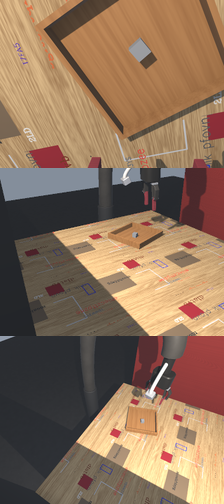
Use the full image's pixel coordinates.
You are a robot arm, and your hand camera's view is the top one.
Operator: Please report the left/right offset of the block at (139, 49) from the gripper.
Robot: Best guess: 0.4 cm left.
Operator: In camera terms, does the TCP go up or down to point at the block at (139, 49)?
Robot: Up from the camera's view.
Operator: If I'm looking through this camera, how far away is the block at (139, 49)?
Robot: Looks like 20.2 cm.
